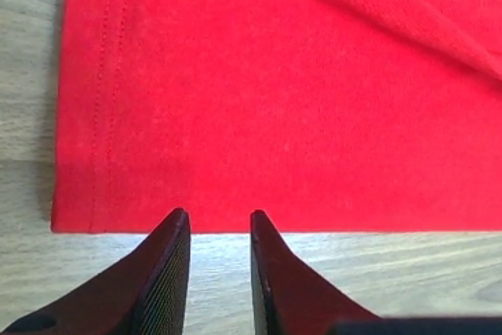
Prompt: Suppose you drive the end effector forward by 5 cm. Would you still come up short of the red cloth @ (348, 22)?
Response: Yes

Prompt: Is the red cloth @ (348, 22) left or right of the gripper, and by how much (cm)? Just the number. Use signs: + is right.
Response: +5.4

